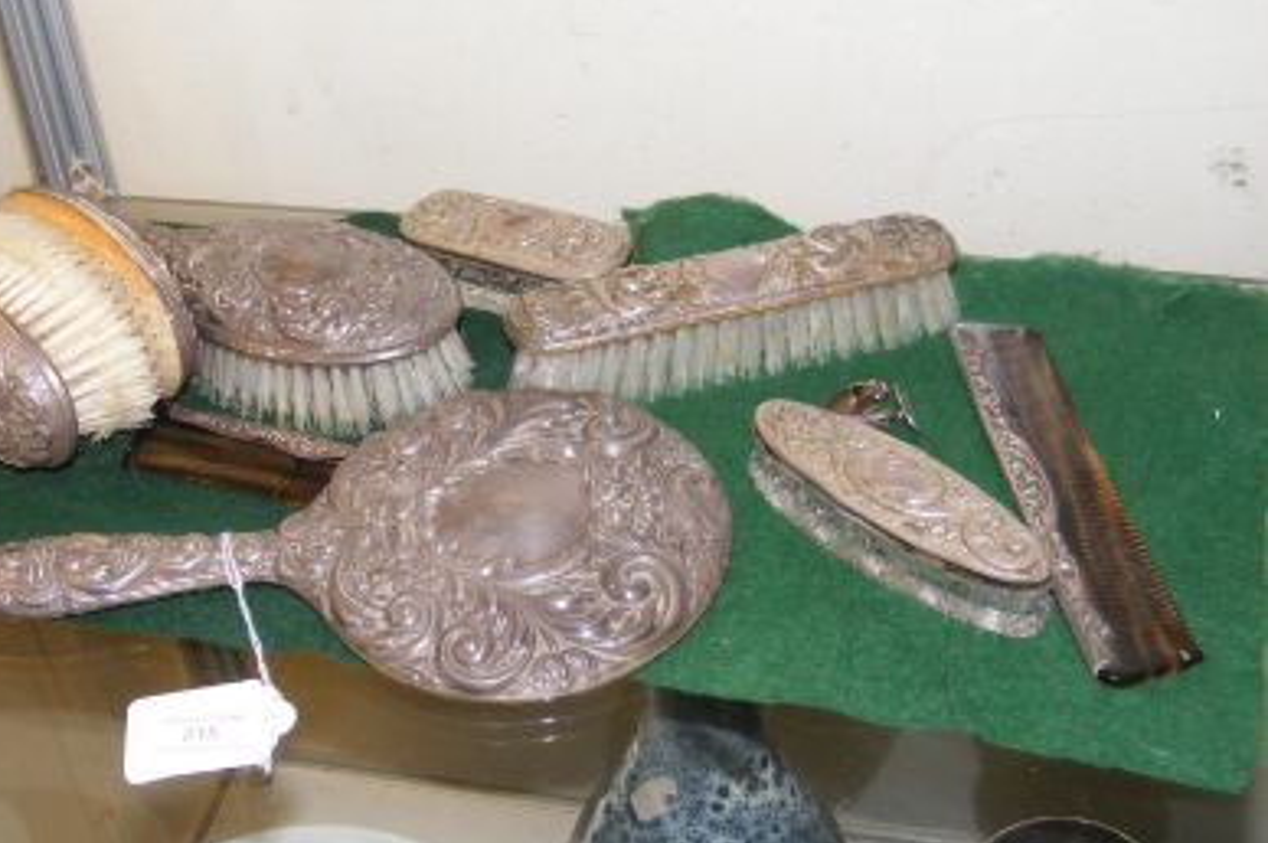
<question>what depth is the paper price tag seen at <207, 730> at
[A] 1.125 m
[B] 0.725 m</question>
<answer>[B] 0.725 m</answer>
<question>Give me the range from the camera to the oval silver brush seen at <318, 321>.
[A] 0.377 m
[B] 1.650 m
[C] 0.789 m</question>
<answer>[C] 0.789 m</answer>
<question>At what distance from the camera does the spot at <763, 841> appear?
[A] 0.124 m
[B] 0.411 m
[C] 0.226 m
[D] 0.750 m</question>
<answer>[D] 0.750 m</answer>
<question>Tell me the distance from the viewpoint to the silver backed clothes brush seen at <736, 312>.
[A] 0.804 m
[B] 0.252 m
[C] 0.141 m
[D] 0.450 m</question>
<answer>[A] 0.804 m</answer>
<question>hey which is further back, the spot at <318, 178> or the spot at <403, 285>
[A] the spot at <318, 178>
[B] the spot at <403, 285></question>
<answer>[A] the spot at <318, 178></answer>
<question>Would you say the spot at <861, 452> sits under 1.6 m away from the camera?
[A] No
[B] Yes</question>
<answer>[B] Yes</answer>
